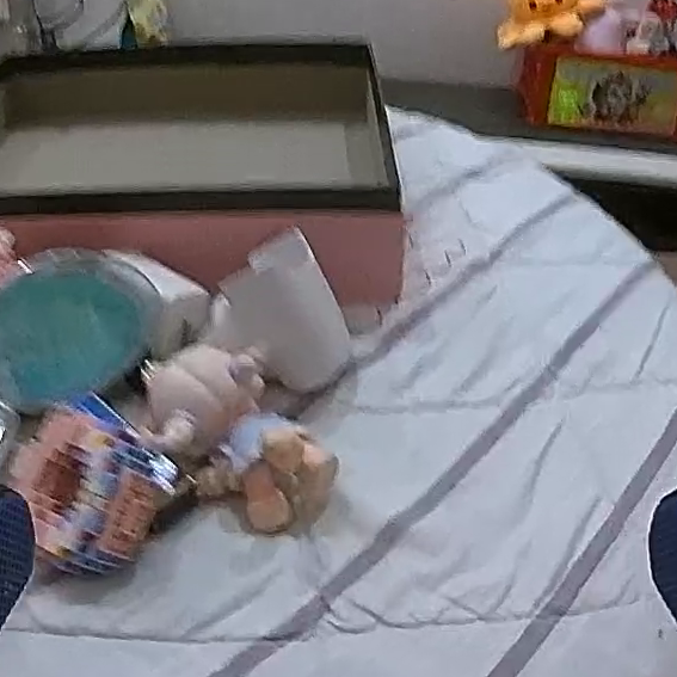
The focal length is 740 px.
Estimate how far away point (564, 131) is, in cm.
131.5
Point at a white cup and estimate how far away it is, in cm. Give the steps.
Position in the image: (293, 321)
Edge pixels: (236, 273), (352, 349)
Apparent size = sqrt((352 - 236)^2 + (349 - 273)^2) = 139 px
Real size ≈ 5.7 cm
Depth = focal length * real size / apparent size = 740 * 5.7 / 139 = 30.3 cm
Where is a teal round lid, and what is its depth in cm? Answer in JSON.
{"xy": [60, 327], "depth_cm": 28.0}
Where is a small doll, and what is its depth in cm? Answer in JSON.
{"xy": [268, 472], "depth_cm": 24.3}
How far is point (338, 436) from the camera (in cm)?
27.9
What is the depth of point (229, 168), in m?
0.460
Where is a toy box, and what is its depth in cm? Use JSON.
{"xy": [609, 82], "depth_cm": 126.8}
